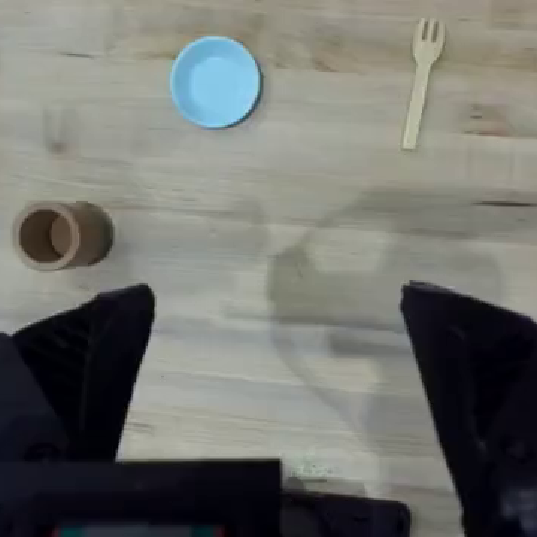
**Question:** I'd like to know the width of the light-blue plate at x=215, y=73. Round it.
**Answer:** 8 centimeters

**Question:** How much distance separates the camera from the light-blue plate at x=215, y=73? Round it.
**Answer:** 48 centimeters

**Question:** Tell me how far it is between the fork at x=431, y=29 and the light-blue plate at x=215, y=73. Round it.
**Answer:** 19 centimeters

